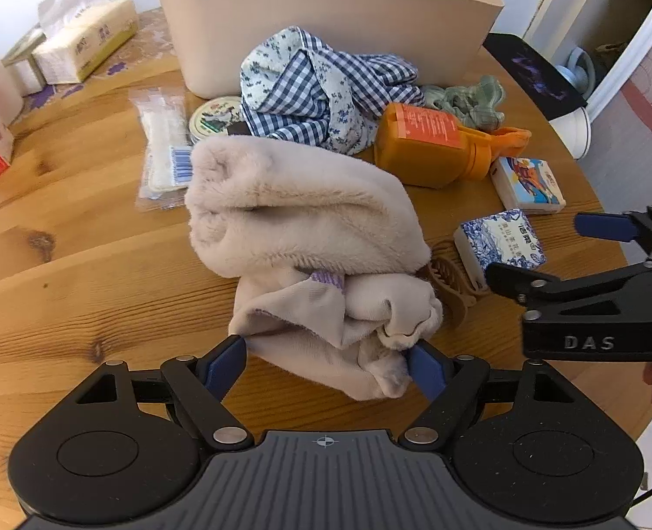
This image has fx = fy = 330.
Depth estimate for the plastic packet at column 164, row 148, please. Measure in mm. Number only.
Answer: 203
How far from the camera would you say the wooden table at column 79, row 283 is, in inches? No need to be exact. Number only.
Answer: 7
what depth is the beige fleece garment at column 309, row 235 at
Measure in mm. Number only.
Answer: 128
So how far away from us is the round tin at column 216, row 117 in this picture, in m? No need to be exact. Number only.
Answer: 0.22
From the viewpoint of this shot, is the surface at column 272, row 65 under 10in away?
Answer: Yes
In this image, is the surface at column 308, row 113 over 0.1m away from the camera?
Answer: Yes
